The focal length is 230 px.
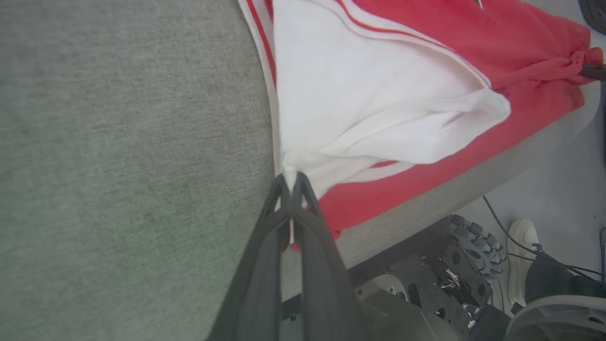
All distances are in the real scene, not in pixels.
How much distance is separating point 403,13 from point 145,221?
0.20 meters

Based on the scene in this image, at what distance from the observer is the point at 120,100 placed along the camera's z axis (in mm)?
103

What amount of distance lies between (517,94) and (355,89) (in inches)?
7.08

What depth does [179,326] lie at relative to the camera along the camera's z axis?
0.12 metres

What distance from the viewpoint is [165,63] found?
10.9 cm

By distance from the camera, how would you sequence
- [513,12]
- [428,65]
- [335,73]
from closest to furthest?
[335,73]
[428,65]
[513,12]

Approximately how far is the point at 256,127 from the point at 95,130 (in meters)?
0.07

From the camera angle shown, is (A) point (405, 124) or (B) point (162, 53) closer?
(B) point (162, 53)

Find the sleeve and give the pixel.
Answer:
(378, 104)

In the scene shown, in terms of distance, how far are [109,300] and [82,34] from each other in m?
0.12

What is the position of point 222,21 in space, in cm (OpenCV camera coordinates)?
(-4.2, -7.4, 11.9)

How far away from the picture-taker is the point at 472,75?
0.18 metres

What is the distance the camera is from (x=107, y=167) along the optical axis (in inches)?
3.97

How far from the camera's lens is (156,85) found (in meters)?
0.11

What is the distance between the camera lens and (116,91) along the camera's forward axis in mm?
102

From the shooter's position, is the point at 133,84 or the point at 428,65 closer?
the point at 133,84

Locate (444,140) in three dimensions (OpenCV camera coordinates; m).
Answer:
(0.099, -0.015, 0.162)

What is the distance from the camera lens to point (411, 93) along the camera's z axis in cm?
15.7
